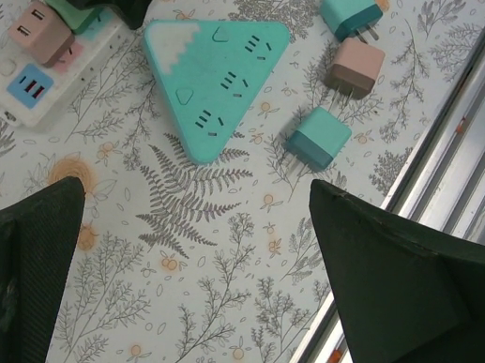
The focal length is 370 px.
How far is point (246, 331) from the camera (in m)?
0.320
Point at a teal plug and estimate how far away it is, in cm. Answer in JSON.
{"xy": [350, 11], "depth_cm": 34.7}
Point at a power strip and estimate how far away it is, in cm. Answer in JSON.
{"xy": [50, 89], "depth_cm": 34.1}
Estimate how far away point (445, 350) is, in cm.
6.9
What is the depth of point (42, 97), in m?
0.340
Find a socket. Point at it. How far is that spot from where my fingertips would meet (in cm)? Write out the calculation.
Where the fingertips would meet: at (194, 186), depth ≈ 14.9 cm
Socket: at (210, 66), depth ≈ 32.9 cm
Ahead = object depth − fingertip depth = 32.9 − 14.9 = 18.0 cm
Right of the fingertips ≈ 1.6 cm
Down from the fingertips ≈ -8.4 cm
Distance = √(ahead² + right² + down²) = √(18.0² + 1.6² + (-8.4)²) = 19.9 cm
